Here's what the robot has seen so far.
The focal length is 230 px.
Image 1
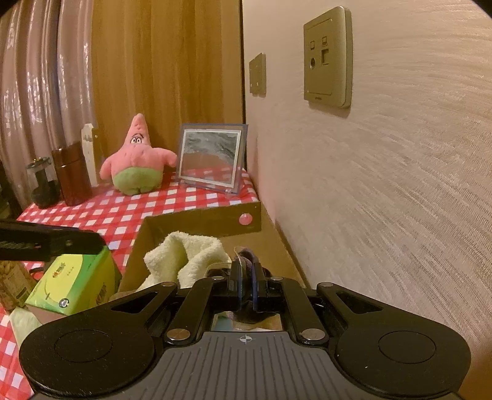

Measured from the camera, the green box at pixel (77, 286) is 215 millimetres away.
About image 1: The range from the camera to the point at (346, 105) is 147 millimetres.
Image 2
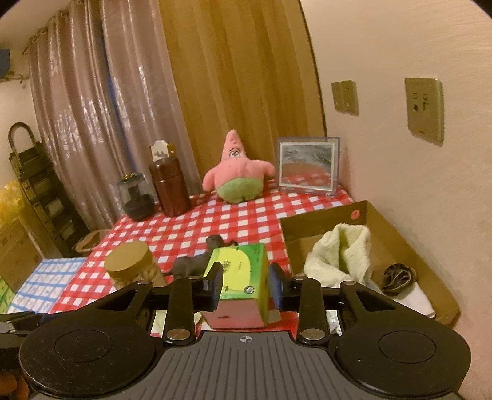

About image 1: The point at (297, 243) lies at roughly 308 millimetres from the camera.
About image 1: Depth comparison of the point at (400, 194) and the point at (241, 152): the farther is the point at (241, 152).
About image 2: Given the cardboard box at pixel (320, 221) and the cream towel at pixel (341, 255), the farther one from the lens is the cardboard box.
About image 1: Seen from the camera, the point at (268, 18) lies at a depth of 292 millimetres.
